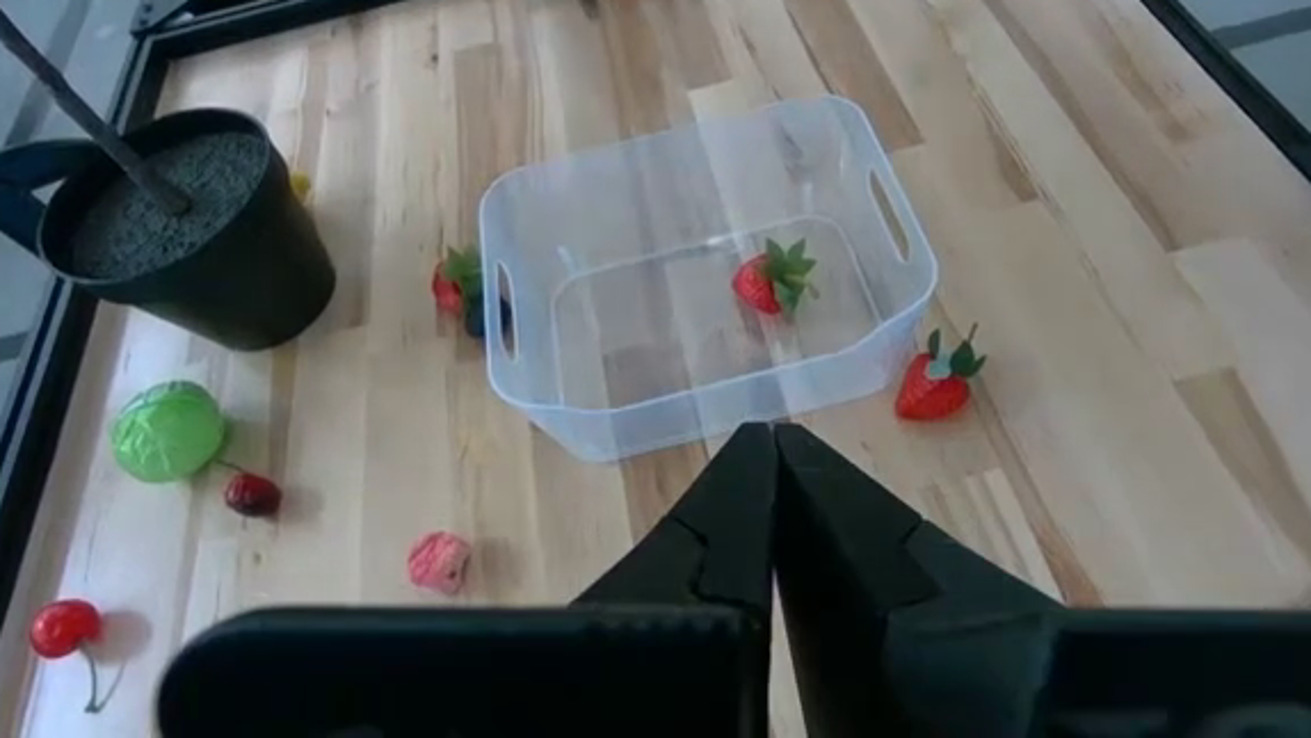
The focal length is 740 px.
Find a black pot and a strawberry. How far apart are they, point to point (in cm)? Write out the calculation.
Black pot: pixel (245, 291), depth ≈ 38.5 cm
Strawberry: pixel (935, 380), depth ≈ 34.7 cm
Offset across the image ≈ 35.3 cm
Depth offset = 38.5 - 34.7 = 3.8 cm
Total distance = √(offset across the image² + depth offset²) = √(35.3² + 3.8²) = 35.5 cm
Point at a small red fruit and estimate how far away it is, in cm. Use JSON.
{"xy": [250, 494], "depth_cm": 36.3}
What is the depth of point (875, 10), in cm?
52.2
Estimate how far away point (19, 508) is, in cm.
38.8
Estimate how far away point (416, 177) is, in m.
0.492
